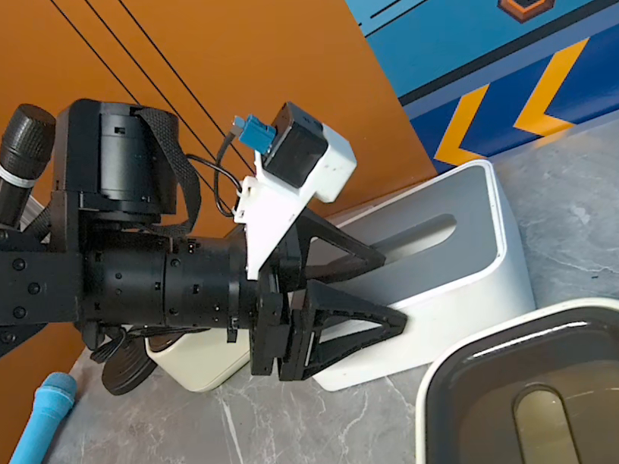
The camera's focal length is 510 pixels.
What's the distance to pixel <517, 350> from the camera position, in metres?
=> Close to 0.255 m.
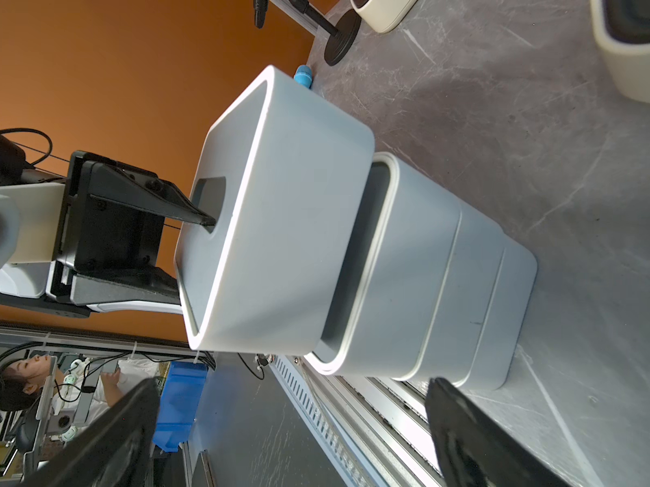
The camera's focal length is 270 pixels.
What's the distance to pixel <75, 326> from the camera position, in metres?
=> Close to 0.627 m.
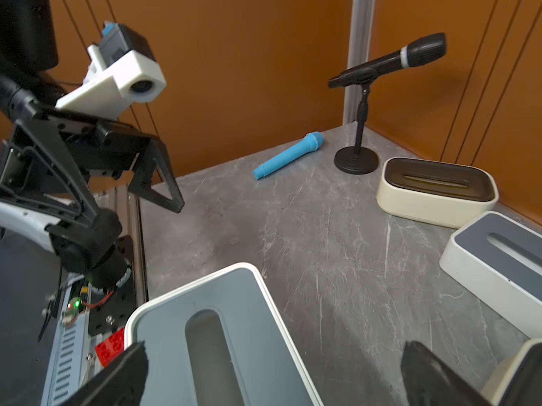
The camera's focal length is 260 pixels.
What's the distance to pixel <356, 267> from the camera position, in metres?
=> Close to 0.465 m.
